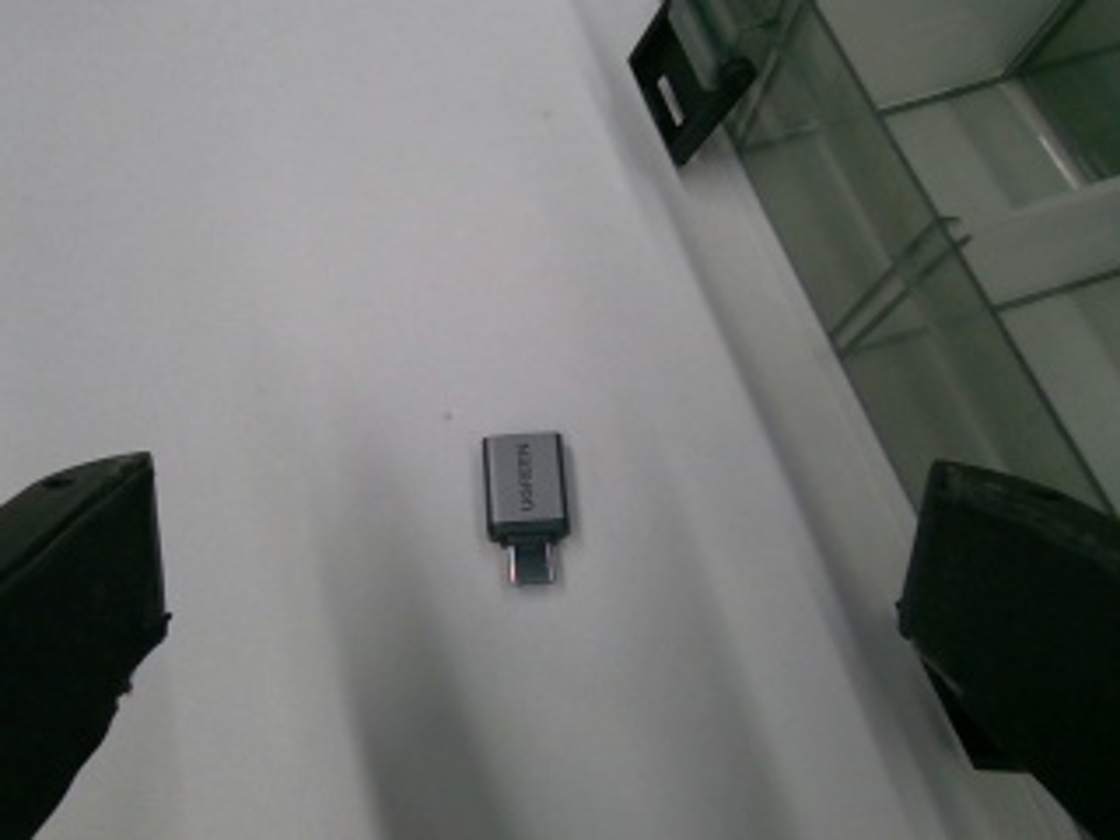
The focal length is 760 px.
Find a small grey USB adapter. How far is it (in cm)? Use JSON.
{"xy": [523, 488], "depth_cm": 13.4}
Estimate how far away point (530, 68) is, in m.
0.171
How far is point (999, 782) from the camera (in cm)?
12.1
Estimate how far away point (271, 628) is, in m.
0.136
